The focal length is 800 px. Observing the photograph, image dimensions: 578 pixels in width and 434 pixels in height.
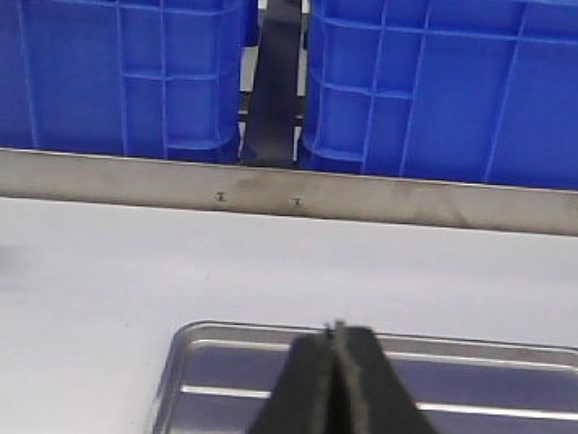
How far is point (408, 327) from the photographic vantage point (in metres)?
0.477

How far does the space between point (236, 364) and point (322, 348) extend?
0.332 meters

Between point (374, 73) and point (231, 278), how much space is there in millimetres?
171

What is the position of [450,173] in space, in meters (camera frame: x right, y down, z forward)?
(0.121, -0.033, 0.592)

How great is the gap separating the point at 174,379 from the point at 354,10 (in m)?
0.263

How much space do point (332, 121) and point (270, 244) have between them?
10.0 centimetres

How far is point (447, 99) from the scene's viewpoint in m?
0.555

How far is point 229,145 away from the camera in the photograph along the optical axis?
23.68 inches

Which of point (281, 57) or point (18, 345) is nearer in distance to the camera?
point (18, 345)

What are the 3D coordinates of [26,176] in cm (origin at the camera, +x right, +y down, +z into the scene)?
(-19.1, -3.0, 59.4)

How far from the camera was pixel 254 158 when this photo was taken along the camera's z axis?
0.597 meters

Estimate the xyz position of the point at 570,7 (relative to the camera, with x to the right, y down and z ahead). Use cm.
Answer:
(18.2, -13.5, 50.5)

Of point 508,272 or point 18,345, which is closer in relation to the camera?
point 18,345

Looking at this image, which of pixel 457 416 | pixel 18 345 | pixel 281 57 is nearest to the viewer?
pixel 457 416

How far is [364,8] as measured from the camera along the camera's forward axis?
1.703 ft

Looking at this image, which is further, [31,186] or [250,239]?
[31,186]

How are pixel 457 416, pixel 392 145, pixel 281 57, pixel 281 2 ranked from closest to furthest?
1. pixel 457 416
2. pixel 392 145
3. pixel 281 57
4. pixel 281 2

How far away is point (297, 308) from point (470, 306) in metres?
0.109

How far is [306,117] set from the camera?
1.980 ft

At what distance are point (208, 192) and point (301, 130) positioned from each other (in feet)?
0.308

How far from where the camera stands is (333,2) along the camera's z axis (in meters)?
0.521

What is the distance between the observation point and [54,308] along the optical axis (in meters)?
0.474

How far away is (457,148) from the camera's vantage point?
57.9cm
